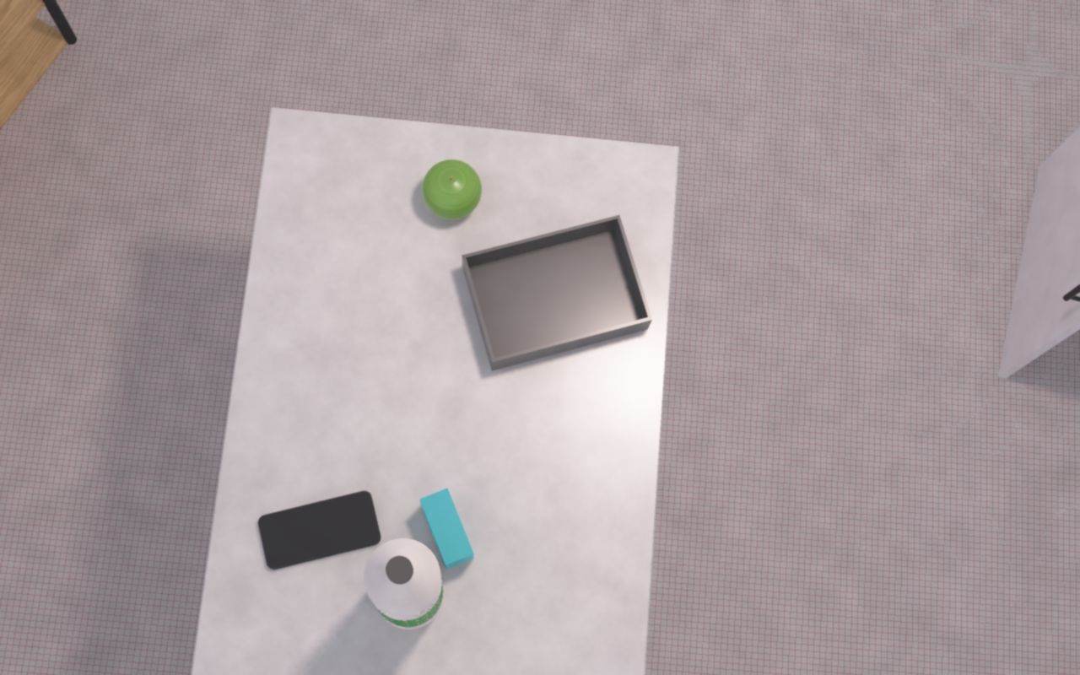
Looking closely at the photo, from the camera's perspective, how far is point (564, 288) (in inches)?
81.41

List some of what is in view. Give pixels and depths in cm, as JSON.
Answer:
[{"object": "bottle", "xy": [404, 583], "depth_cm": 166.6}, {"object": "phone", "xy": [319, 530], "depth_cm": 196.3}]

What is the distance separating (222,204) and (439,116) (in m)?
0.435

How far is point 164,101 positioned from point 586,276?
1.133 metres

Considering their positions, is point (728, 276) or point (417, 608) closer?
point (417, 608)

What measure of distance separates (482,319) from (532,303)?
92mm

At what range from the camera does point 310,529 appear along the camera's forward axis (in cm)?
196.3

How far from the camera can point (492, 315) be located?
205.3 cm

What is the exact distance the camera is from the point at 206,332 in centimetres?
271.6

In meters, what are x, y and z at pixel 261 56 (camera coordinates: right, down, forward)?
(-0.527, -0.532, 2.858)

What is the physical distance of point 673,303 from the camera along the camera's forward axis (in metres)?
2.771

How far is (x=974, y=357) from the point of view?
2.772 metres

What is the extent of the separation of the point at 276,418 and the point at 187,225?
0.873 metres

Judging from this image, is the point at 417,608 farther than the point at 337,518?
No

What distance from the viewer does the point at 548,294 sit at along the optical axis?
81.29 inches

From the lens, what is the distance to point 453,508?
75.98 inches

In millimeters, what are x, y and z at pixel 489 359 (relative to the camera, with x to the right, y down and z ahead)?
(-67, 29, 2014)

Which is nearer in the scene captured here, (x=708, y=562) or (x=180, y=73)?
(x=708, y=562)
